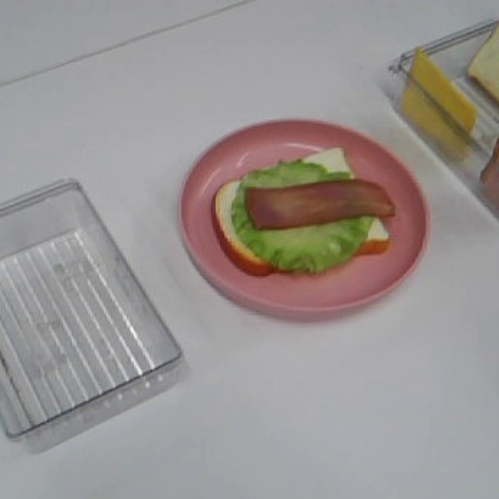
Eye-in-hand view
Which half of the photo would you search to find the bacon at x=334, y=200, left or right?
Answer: right
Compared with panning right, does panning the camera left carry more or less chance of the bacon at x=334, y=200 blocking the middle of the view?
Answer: less
